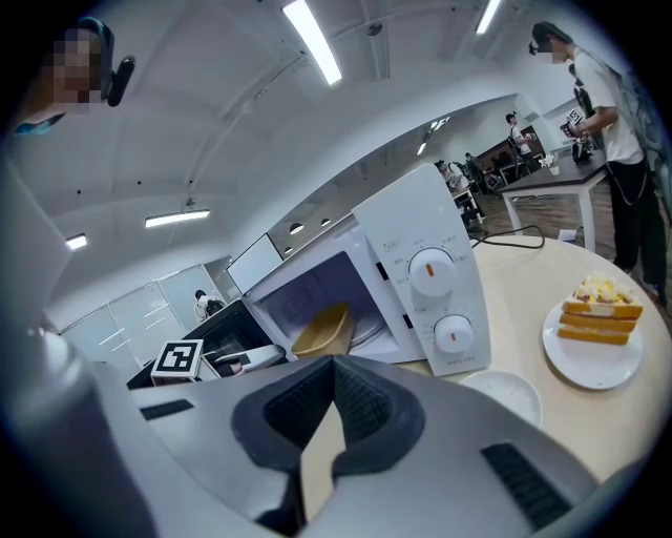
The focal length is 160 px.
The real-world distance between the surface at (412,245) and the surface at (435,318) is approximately 0.3 ft.
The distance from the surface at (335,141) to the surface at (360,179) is 4.0 ft.
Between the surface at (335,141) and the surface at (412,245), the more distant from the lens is the surface at (335,141).
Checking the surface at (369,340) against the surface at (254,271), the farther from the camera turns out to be the surface at (254,271).
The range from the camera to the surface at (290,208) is 9.4 ft.
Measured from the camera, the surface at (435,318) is 0.5 ft away.
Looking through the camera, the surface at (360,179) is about 10.9 ft away.
